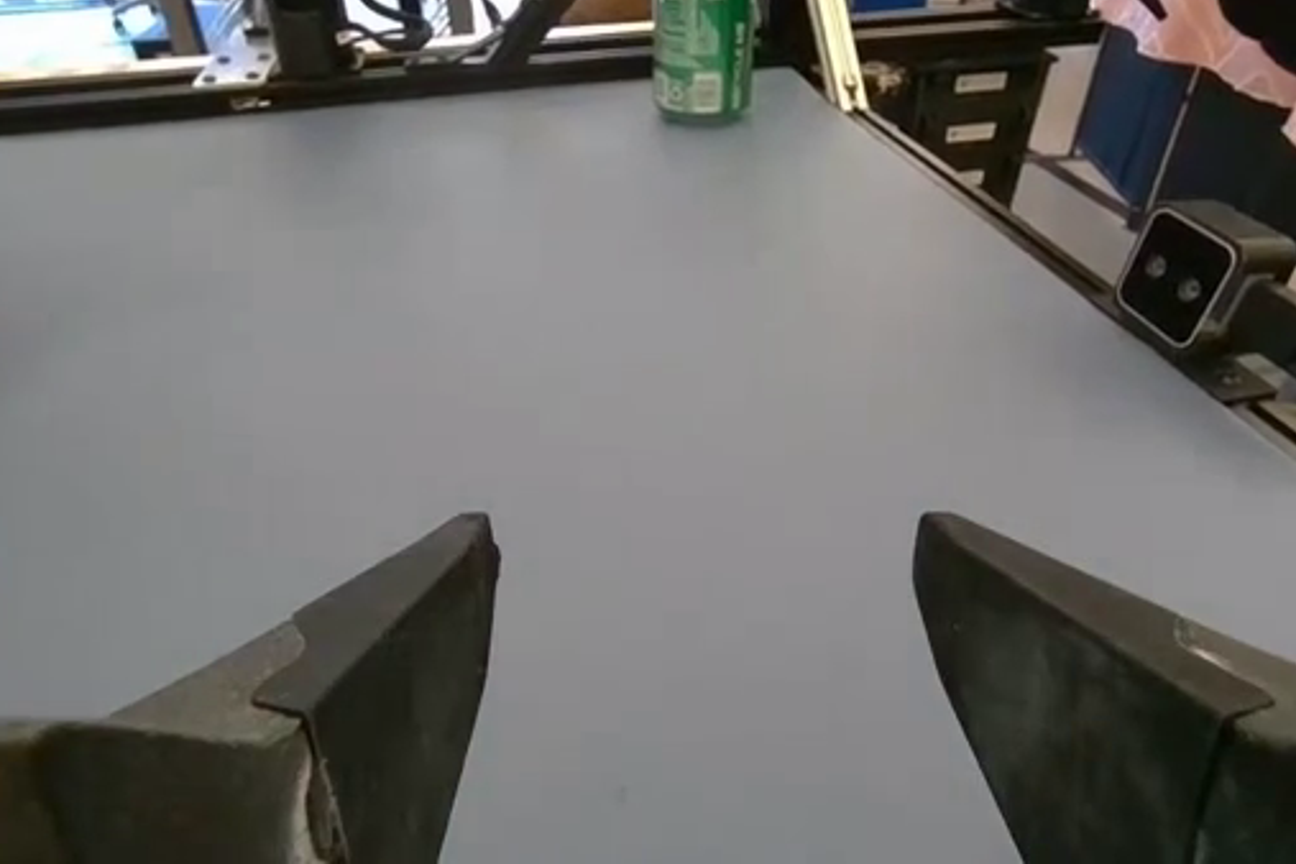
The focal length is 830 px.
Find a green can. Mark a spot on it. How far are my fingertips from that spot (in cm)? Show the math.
Where the fingertips would meet: pixel (705, 557), depth ~ 11.0 cm
Green can: pixel (727, 11), depth ~ 50.8 cm
Forward = object depth - fingertip depth = 50.8 - 11.0 = 39.8 cm
Right of the fingertips ~ 5.1 cm
Down from the fingertips ~ -26.7 cm
Straight-line distance = sqrt(forward**2 + right**2 + down**2) = sqrt(39.8**2 + 5.1**2 + (-26.7)**2) = 48.2 cm
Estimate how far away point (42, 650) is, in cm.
22.6
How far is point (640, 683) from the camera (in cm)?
21.8
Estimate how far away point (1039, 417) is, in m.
0.312
